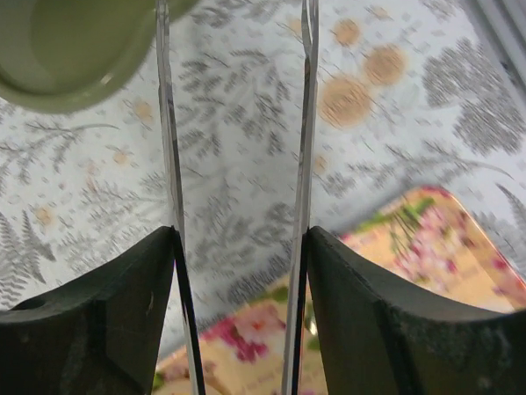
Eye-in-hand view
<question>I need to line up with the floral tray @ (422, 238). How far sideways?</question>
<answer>To be in line with the floral tray, the fingertips should slide 130 millimeters right.</answer>
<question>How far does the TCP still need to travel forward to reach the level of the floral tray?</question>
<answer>The floral tray lies ahead of the gripper tips, along the gripper axis, by 63 millimeters.</answer>
